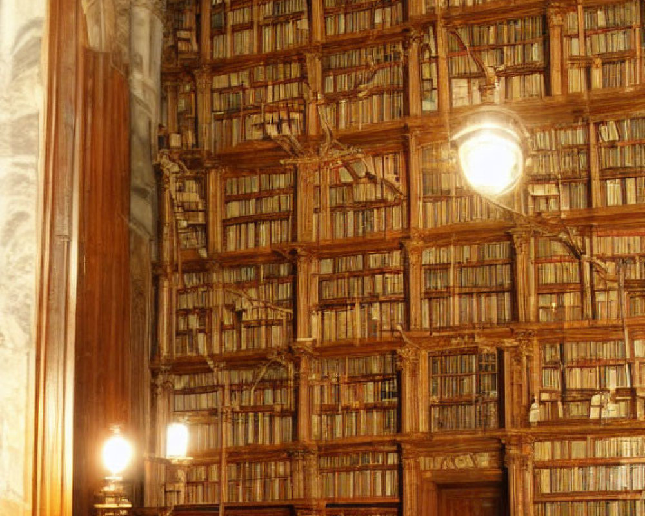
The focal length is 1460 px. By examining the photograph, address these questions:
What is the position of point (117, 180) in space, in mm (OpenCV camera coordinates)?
(-1925, -722, 13672)

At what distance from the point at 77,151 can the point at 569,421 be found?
15.6 feet

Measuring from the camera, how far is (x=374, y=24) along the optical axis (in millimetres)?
13820

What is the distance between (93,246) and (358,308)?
8.10ft

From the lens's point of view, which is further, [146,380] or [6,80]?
[146,380]

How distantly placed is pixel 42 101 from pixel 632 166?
531 centimetres

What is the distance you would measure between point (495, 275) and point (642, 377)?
1.58 meters

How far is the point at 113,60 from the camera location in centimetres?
1396

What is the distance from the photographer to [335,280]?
1361 cm

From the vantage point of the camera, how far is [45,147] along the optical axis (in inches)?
407

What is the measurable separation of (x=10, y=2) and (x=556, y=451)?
233 inches

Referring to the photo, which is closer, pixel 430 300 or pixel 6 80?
pixel 6 80

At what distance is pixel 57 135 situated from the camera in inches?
414

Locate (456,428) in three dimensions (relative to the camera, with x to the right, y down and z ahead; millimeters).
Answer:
(1188, 1507, 12891)

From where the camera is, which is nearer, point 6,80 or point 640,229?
point 6,80

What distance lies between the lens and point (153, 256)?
1420 centimetres

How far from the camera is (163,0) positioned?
14.6 metres

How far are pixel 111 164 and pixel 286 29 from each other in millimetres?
2192

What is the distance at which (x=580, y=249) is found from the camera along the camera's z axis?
1278cm

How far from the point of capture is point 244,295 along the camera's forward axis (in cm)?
1380

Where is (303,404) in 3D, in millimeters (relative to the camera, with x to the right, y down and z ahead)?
(-174, 1336, 13344)
